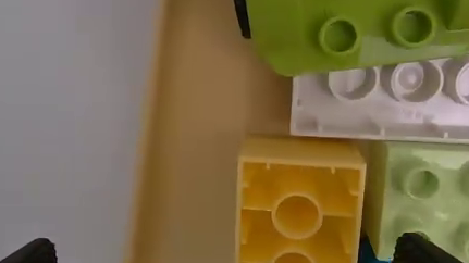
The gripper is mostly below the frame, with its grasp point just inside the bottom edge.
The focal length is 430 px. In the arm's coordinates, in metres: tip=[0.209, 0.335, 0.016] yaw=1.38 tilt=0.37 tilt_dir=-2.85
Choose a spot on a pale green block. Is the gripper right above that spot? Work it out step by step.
Pale green block: pixel (445, 204)
Going straight down, the gripper lands at: (241, 218)
Gap right in the picture ≈ 0.056 m
Gap up in the picture ≈ 0.005 m
Picture right, in the arm's axes = (cos(yaw), sin(yaw)) = (cos(1.38), sin(1.38)) = (0.190, 0.982)
Picture up, in the arm's axes = (-sin(yaw), cos(yaw)) = (-0.982, 0.190)
Move = gap right × picture right + gap up × picture up = 0.056 × (0.190, 0.982) + 0.005 × (-0.982, 0.190) = (0.006, 0.056) m
Goal = tip + move = (0.209, 0.335) + (0.006, 0.056) = (0.215, 0.391) m
Length of the move = √(0.006² + 0.056²) = 0.056 m
Lined up (within 0.02 m)? 0.056 ≥ 0.02, so no
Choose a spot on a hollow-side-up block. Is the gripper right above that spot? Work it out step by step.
Hollow-side-up block: pixel (296, 233)
Going straight down, the gripper lands at: (241, 218)
Gap right in the picture ≈ 0.015 m
Gap up in the picture ≈ -0.004 m
Picture right, in the arm's axes = (cos(yaw), sin(yaw)) = (cos(1.38), sin(1.38)) = (0.190, 0.982)
Picture up, in the arm's axes = (-sin(yaw), cos(yaw)) = (-0.982, 0.190)
Move = gap right × picture right + gap up × picture up = 0.015 × (0.190, 0.982) + (-0.004) × (-0.982, 0.190) = (0.007, 0.014) m
Goal = tip + move = (0.209, 0.335) + (0.007, 0.014) = (0.216, 0.349) m
Length of the move = √(0.007² + 0.014²) = 0.016 m
Lined up (within 0.02 m)? 0.016 < 0.02, so yes
